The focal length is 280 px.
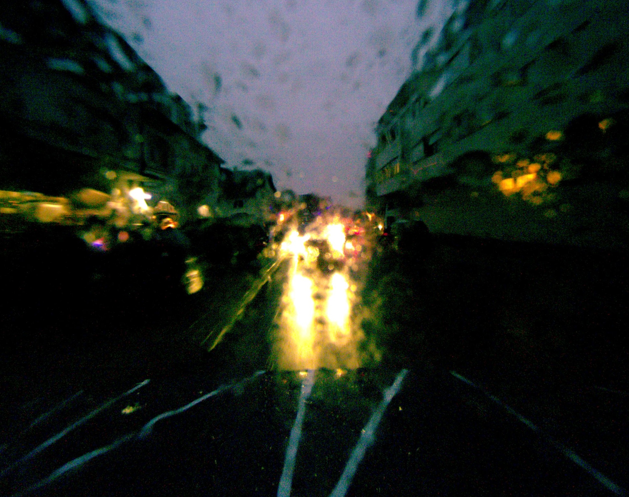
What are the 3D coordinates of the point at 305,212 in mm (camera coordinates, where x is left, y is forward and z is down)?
(2135, 63960, -8296)

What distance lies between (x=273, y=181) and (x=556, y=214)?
129ft

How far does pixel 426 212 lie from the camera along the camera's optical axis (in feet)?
60.6

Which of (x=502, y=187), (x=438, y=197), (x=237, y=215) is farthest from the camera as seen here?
(x=237, y=215)

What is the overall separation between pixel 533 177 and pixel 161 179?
16.8 metres

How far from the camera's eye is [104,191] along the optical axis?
1061cm

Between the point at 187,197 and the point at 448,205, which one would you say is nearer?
the point at 448,205

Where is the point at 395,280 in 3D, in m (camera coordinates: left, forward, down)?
(-2.28, 7.93, 0.89)

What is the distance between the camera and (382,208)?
112ft

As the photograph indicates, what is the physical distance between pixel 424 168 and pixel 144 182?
1495 cm

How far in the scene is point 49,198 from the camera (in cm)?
826

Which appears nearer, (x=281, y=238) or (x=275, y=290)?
(x=275, y=290)

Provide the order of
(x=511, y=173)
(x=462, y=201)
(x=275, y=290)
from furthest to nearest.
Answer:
(x=462, y=201) → (x=511, y=173) → (x=275, y=290)

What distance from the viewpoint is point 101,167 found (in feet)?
28.6

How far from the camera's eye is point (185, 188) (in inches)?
693

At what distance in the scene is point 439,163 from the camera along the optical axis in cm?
1448

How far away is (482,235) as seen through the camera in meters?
12.5

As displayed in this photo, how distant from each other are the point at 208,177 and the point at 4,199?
14.9 m

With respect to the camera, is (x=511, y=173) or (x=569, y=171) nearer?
(x=569, y=171)

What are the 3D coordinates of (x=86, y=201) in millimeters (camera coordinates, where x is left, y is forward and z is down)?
(8182, 9737, -1694)

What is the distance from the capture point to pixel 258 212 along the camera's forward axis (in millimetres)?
39385

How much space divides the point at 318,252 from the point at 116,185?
29.0ft

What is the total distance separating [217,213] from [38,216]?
15915 mm
